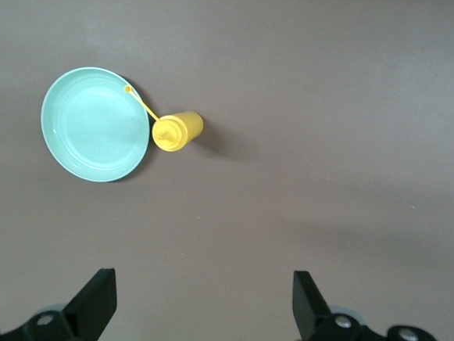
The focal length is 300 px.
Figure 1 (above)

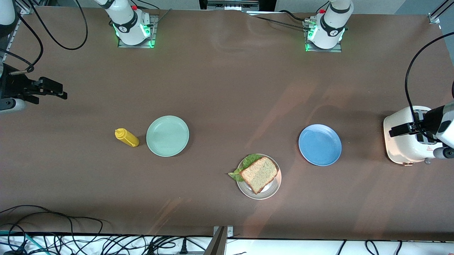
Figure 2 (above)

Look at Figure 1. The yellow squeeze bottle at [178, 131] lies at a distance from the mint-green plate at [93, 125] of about 23 cm.
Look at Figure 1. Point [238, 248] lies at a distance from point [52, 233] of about 38 cm.
